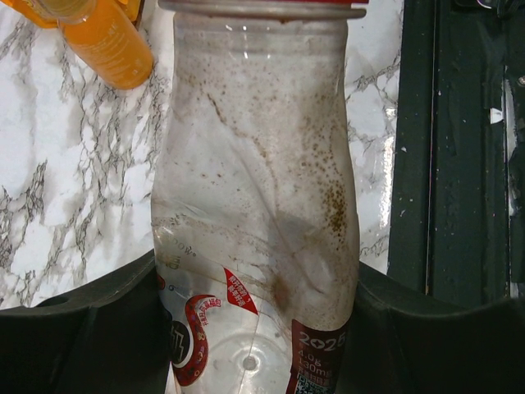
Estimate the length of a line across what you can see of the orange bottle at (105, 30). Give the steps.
True size ≈ 6.0 cm
Endpoints: (75, 52), (126, 16)
Apparent size = √((126 - 75)² + (52 - 16)²) = 62 px
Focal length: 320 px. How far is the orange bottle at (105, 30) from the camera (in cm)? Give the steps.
Depth = focal length · true size / apparent size = 320 · 6.0 / 62 = 31.0 cm
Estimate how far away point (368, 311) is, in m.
0.07
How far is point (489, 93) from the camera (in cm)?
31.2
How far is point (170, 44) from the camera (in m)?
0.38
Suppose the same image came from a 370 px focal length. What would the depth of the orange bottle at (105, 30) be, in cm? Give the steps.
Depth = focal length · true size / apparent size = 370 · 6.0 / 62 = 35.8 cm
